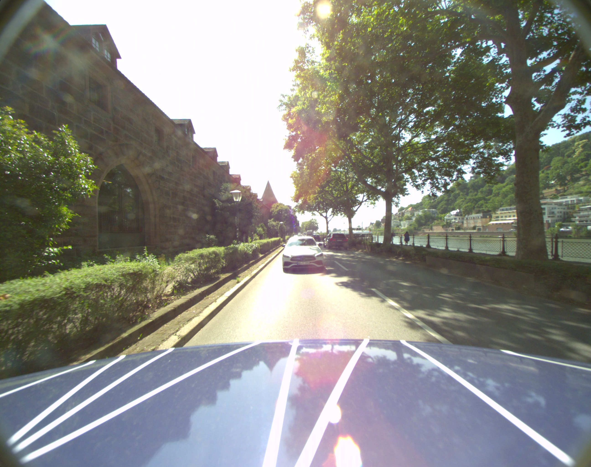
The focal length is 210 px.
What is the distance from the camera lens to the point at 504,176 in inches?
688

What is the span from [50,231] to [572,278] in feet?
39.4

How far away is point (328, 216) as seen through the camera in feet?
186

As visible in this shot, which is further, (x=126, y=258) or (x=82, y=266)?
(x=126, y=258)

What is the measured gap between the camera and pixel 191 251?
52.3 feet

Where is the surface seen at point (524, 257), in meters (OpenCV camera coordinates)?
(8.08, 0.75, 7.36)

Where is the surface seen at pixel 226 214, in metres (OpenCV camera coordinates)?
(-5.99, -1.85, 17.63)

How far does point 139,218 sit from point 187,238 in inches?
149

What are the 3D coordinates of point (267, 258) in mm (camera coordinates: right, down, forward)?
(-1902, 1477, 13437)

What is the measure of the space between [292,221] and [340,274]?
5369 cm

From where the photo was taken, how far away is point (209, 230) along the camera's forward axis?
19201 millimetres

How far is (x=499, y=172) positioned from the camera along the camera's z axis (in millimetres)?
17135

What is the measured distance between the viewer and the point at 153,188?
38.7ft

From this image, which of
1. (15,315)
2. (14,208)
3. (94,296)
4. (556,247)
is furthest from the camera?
(556,247)

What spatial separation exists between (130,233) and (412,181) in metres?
31.0

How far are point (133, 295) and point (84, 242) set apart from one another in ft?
24.2

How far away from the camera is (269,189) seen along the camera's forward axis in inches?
2927

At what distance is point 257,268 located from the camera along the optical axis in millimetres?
9585

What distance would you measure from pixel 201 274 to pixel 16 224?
3.79 metres

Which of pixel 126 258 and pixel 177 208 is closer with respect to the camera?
pixel 126 258

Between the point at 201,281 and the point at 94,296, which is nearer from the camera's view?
the point at 94,296

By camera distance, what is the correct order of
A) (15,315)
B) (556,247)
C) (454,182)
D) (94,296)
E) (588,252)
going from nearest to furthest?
(15,315)
(94,296)
(588,252)
(556,247)
(454,182)

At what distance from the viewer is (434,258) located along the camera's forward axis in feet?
30.6
